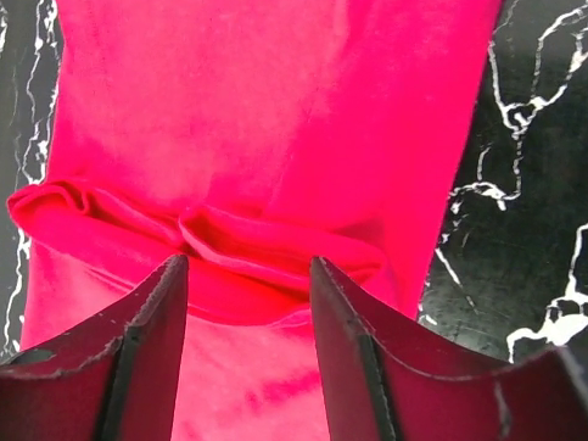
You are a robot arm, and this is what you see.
(1) Tell me the along-axis distance from the gripper's tips to the red cloth at 274,63.
Solution: ~11.4 centimetres.
(2) Identify whether the red cloth at 274,63 is left or right of the gripper in the image.
Solution: Right.
